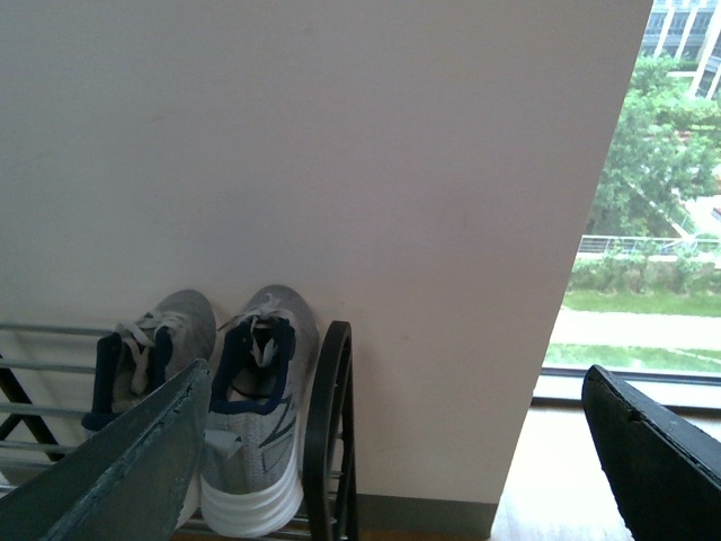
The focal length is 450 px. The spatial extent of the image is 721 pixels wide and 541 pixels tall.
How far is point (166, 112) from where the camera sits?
0.437 meters

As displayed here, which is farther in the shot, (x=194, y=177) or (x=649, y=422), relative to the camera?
(x=194, y=177)

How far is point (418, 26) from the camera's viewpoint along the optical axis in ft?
1.244

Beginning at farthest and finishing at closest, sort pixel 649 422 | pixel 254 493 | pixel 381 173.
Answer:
1. pixel 381 173
2. pixel 254 493
3. pixel 649 422

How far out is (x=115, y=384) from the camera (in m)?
0.389

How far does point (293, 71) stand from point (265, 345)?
252mm

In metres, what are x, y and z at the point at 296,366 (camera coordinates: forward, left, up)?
(0.409, 0.058, -0.083)

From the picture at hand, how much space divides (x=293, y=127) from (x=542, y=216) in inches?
10.45

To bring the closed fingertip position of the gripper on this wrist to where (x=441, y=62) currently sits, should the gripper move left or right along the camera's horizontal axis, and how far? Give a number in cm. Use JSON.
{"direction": "right", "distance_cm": 6.2}

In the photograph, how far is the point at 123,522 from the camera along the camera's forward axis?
2.74 inches

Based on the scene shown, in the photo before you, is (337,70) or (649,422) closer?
(649,422)

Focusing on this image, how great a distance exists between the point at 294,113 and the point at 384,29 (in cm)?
11.0

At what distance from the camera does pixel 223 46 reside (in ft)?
1.320

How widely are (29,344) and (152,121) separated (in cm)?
39.0

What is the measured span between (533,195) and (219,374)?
13.44 inches

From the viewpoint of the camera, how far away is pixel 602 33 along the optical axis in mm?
369

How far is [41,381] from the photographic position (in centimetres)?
66.0

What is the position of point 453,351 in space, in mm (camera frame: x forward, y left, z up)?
(553, -114, -93)

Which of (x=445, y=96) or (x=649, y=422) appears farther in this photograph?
(x=445, y=96)

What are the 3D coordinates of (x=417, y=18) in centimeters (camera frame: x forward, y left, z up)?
(37.6, -4.8, 21.7)

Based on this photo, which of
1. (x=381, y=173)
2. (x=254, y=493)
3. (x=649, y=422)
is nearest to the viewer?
(x=649, y=422)

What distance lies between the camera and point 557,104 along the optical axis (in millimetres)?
401

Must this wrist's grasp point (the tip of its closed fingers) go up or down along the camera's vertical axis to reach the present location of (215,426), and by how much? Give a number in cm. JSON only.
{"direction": "down", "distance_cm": 9.3}

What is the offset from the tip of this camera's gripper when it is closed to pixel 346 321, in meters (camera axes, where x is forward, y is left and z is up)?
(0.409, 0.024, -0.030)

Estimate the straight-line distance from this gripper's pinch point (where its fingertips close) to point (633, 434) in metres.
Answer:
0.047

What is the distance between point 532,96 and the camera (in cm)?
39.9

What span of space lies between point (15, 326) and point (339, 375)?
1.458 ft
